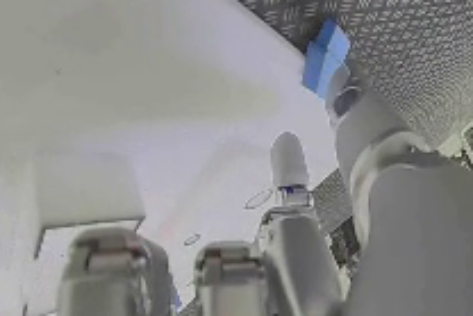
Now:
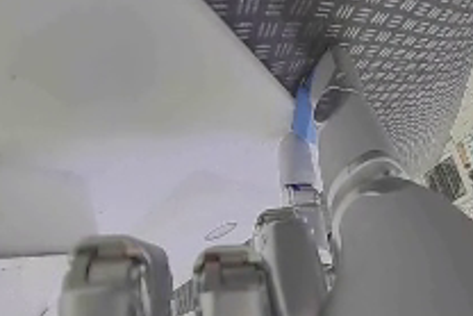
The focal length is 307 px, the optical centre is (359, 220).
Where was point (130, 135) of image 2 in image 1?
[163, 112]
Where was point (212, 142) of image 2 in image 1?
[238, 109]
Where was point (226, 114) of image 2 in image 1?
[247, 81]
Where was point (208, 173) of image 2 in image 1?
[239, 141]
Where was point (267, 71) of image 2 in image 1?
[279, 36]
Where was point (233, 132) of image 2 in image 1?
[256, 98]
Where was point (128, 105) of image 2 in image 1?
[157, 85]
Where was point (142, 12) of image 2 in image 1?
[158, 0]
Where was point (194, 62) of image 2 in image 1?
[210, 36]
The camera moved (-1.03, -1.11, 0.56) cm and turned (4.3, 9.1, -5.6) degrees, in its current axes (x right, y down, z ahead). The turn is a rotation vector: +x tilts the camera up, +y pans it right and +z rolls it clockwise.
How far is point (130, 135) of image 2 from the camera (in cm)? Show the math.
Same point in image 1: (163, 112)
Lens distortion: too large to triangulate
Depth ≈ 8.6 cm
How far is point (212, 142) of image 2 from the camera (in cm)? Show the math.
Same point in image 1: (238, 109)
Lens distortion: too large to triangulate
Depth ≈ 12.0 cm
